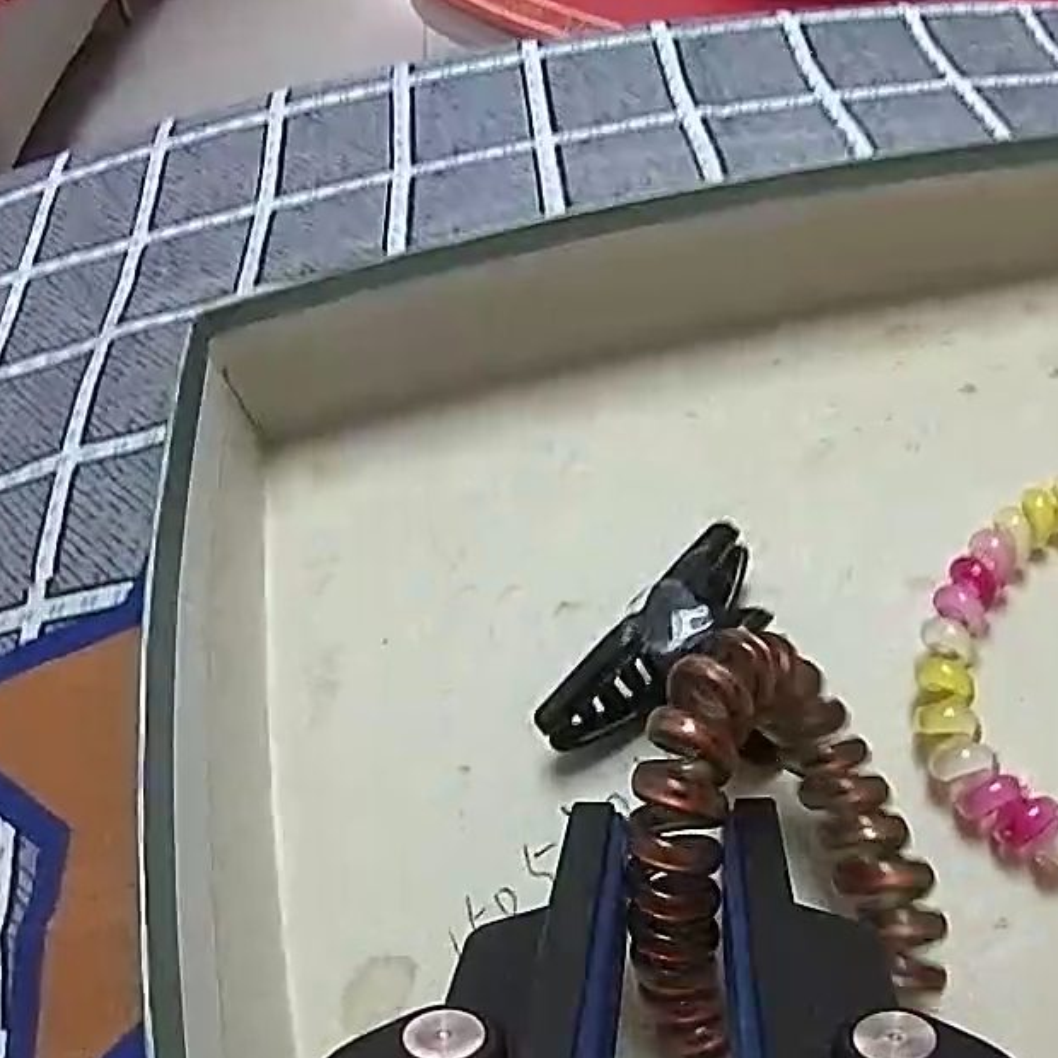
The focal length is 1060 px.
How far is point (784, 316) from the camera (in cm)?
20.4
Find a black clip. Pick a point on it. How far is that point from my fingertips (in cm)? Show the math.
Where the fingertips would meet: at (677, 837), depth ≈ 13.1 cm
Black clip: at (615, 686), depth ≈ 15.0 cm
Forward = object depth - fingertip depth = 15.0 - 13.1 = 1.9 cm
Right of the fingertips ≈ -0.9 cm
Down from the fingertips ≈ -1.7 cm
Distance = √(forward² + right² + down²) = √(1.9² + (-0.9)² + (-1.7)²) = 2.7 cm
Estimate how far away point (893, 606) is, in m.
0.167
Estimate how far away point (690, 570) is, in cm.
15.9
